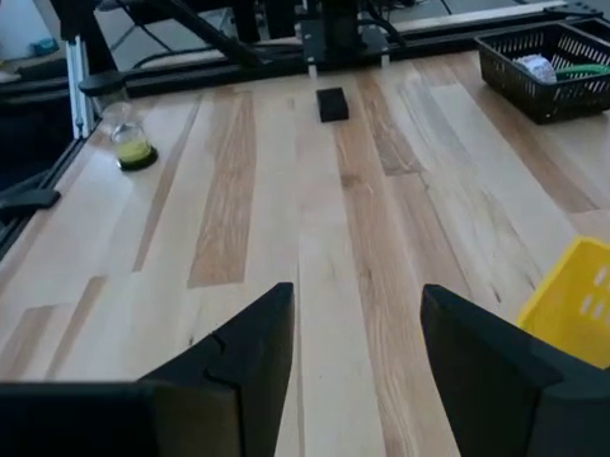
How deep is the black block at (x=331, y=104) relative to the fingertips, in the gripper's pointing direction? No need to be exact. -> Approx. 43 centimetres
